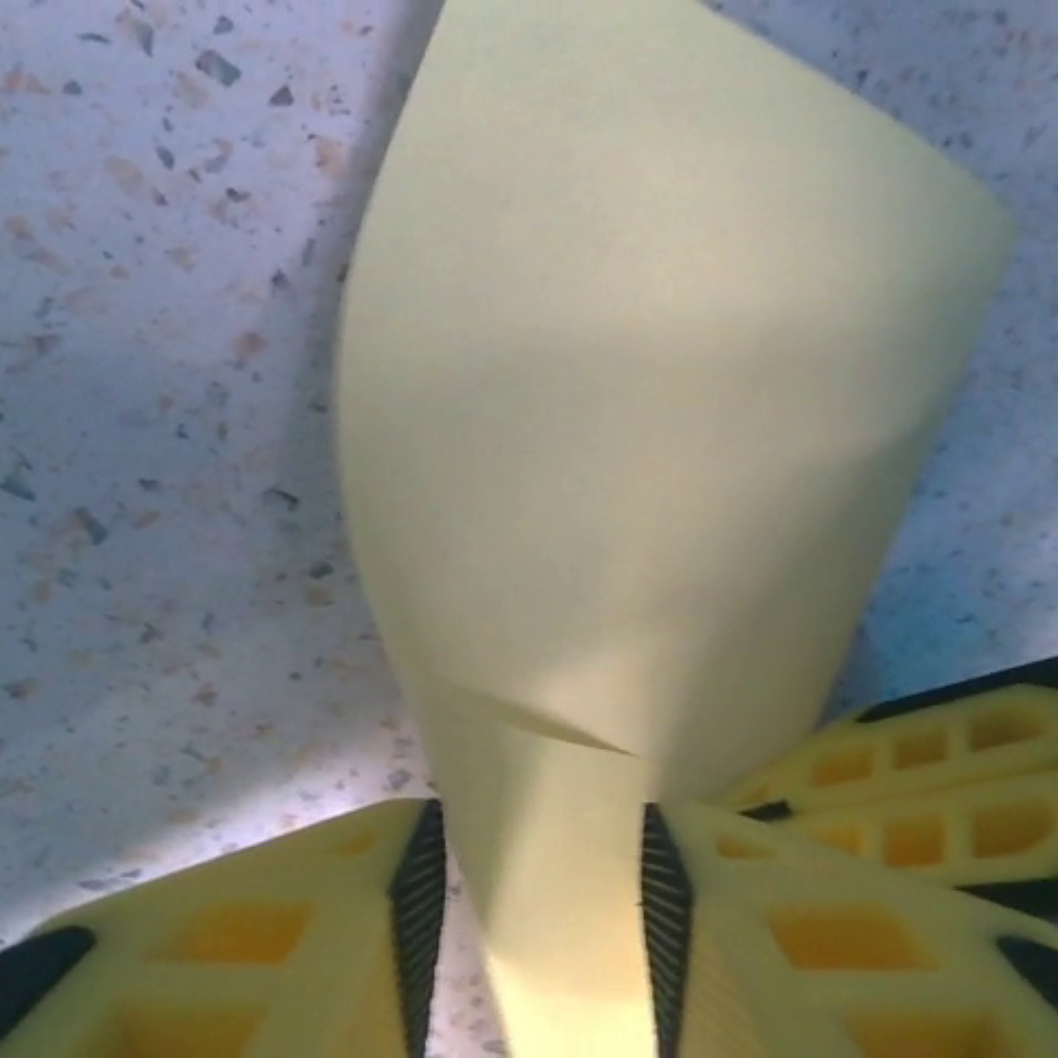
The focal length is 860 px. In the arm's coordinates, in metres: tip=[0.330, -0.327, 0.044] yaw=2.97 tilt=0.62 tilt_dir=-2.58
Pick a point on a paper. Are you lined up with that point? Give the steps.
Paper: at (666, 296)
Spot straight below the gripper: (441, 759)
Offset right in the image ≈ 0.035 m
Offset up in the image ≈ 0.066 m
Image right, in the arm's axes = (cos(yaw), sin(yaw)) = (cos(2.97), sin(2.97)) = (-0.985, 0.171)
Image up, in the arm's axes = (-sin(yaw), cos(yaw)) = (-0.171, -0.985)
Move = offset right * image right + offset up * image up = 0.035 * (-0.985, 0.171) + 0.066 * (-0.171, -0.985) = (-0.046, -0.059) m
New position = tip + move = (0.330, -0.327) + (-0.046, -0.059) = (0.284, -0.386) m
Length of the move = sqrt((-0.046)^2 + (-0.059)^2) = 0.075 m
Lined up (within 0.02 m)? 0.075 >= 0.02, so no
